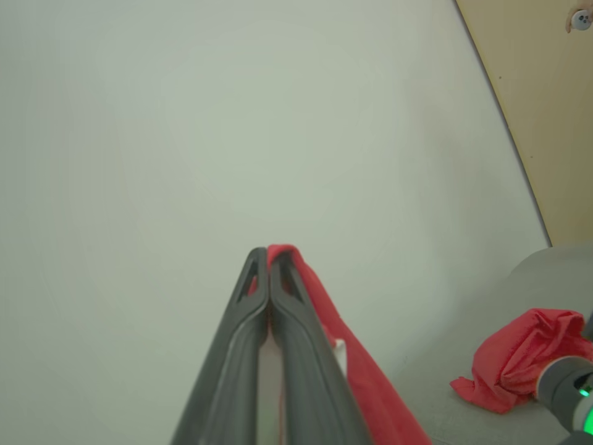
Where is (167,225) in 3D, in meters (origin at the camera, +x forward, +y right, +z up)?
(0.737, -0.321, -0.009)

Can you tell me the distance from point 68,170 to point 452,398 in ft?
3.003

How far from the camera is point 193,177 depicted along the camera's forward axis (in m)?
0.790

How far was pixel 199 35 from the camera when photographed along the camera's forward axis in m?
0.862

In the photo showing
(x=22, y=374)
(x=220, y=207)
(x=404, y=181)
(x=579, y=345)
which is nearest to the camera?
(x=579, y=345)

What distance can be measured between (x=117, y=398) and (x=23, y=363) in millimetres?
199

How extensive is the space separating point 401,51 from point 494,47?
0.350 meters

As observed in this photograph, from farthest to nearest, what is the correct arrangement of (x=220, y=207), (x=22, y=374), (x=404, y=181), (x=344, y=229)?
(x=404, y=181)
(x=344, y=229)
(x=220, y=207)
(x=22, y=374)

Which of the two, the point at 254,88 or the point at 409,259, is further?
the point at 409,259

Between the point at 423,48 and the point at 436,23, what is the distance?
14.7 centimetres

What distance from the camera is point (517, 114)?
1.226 metres

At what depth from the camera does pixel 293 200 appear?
3.034 ft

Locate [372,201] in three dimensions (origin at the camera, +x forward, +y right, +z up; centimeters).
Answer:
(106.5, 25.8, 7.1)

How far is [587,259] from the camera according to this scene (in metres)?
0.861

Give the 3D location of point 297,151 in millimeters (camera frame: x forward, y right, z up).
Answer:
(959, 3, 224)

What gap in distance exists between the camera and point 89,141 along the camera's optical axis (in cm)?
67.8

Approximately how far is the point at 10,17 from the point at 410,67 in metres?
1.307

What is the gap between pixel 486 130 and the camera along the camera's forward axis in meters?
1.309

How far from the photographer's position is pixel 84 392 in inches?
23.35

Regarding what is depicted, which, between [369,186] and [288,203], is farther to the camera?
[369,186]

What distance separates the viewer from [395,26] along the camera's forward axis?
3.921ft

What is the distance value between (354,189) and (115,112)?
2.421 ft

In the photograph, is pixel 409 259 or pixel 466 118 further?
pixel 466 118
